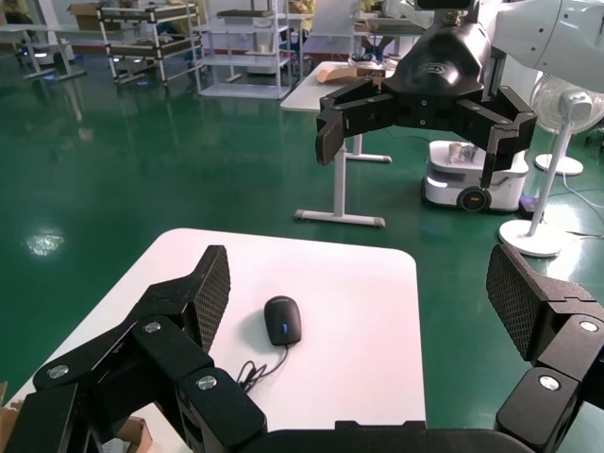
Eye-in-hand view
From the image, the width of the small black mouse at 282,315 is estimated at 5.3 cm.
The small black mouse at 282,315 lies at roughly 62.9 cm from the camera.
